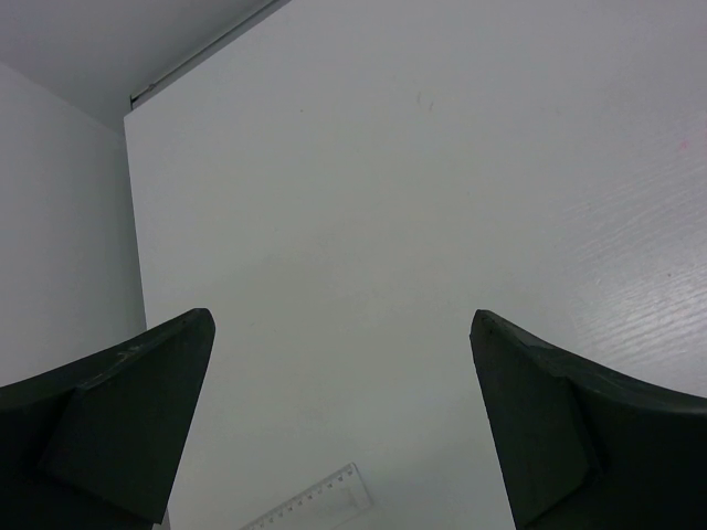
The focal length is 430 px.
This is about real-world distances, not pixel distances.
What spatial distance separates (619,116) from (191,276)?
40.5 cm

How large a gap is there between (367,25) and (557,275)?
1.038 ft

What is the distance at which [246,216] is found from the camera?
436mm

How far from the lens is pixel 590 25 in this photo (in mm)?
342

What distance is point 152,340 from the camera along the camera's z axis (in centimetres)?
11.1

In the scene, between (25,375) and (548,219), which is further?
(25,375)

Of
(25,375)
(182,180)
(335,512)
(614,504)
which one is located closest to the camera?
(614,504)

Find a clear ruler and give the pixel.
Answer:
[315, 502]

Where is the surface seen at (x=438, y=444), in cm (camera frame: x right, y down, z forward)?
(5.8, 12.4, 30.7)

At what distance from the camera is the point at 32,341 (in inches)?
17.05

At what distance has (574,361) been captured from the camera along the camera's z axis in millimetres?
95

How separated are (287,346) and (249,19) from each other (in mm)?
422

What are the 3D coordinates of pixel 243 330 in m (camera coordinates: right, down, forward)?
(-0.105, 0.056, 0.401)

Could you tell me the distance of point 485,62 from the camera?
0.37 metres

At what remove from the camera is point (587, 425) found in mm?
75

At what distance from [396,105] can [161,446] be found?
0.36 metres

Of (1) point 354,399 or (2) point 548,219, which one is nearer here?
(2) point 548,219

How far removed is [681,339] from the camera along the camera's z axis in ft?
0.87
